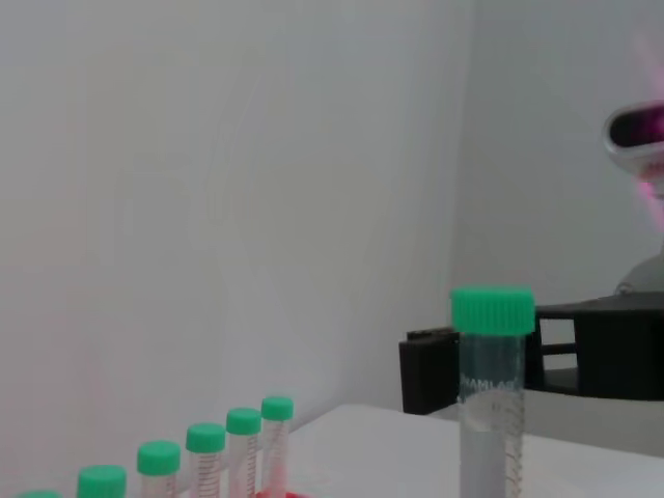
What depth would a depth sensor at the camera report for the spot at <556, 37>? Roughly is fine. 95 cm.
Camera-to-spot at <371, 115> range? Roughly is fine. 79 cm.
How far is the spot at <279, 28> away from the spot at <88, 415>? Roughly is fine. 39 cm.
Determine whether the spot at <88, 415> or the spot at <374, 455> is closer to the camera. The spot at <88, 415>.
